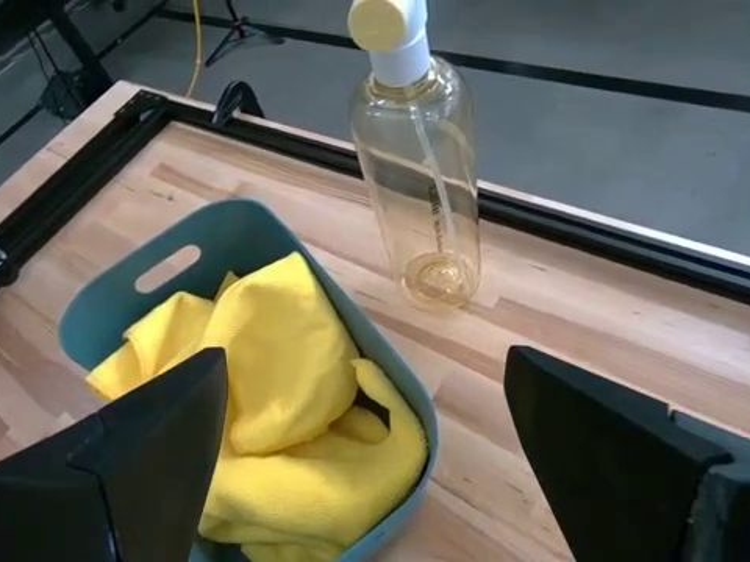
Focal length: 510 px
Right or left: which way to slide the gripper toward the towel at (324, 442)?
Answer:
Easy: left.
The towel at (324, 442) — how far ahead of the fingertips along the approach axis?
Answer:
Approximately 20.6 cm.
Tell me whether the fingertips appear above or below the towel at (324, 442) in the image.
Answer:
In the image, the fingertips are above the towel at (324, 442).
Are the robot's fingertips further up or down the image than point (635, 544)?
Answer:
The robot's fingertips are further up in the image.
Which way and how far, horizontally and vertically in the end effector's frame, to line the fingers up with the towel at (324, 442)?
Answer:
Move the gripper 1.2 cm left and 18.0 cm down.
